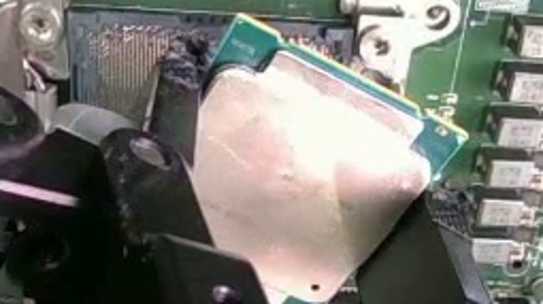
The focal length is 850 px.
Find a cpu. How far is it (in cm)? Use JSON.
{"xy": [307, 186], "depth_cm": 14.6}
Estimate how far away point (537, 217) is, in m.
0.203
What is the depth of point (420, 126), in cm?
14.3
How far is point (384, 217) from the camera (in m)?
0.149
